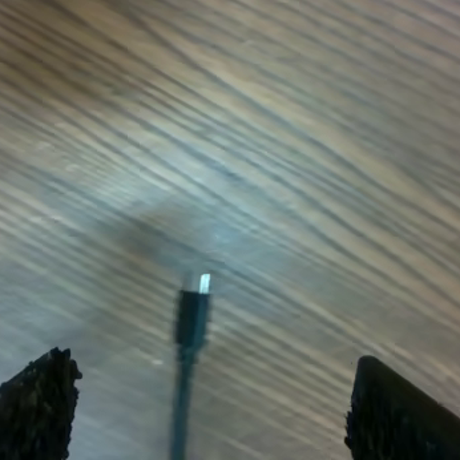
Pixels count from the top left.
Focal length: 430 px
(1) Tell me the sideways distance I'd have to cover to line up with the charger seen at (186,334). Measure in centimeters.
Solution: To line the gripper up with the charger seen at (186,334), it needs to move 1.3 cm to the left.
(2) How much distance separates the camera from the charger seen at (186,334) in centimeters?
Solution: The charger seen at (186,334) lies at roughly 16.4 cm from the camera.
